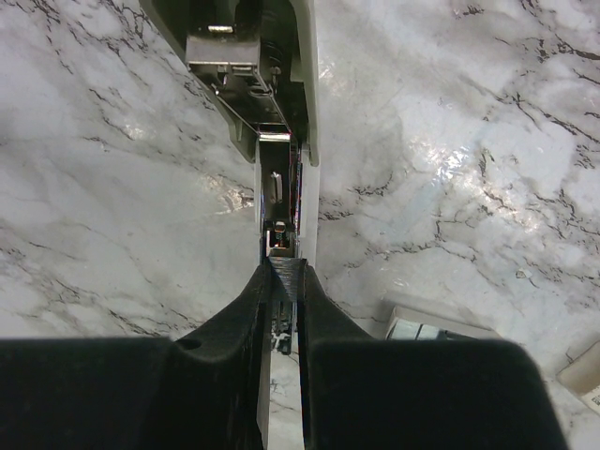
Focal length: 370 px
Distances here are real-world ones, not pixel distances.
Euclidean distance point (157, 32) to point (337, 57) ... 0.081 m
distance from camera to point (493, 145) ... 0.163 m
sensor-to-point (337, 57) distance ... 0.159 m
relative depth point (157, 32) wrt point (35, 429) ... 0.133 m
point (263, 93) distance from lens ... 0.092 m
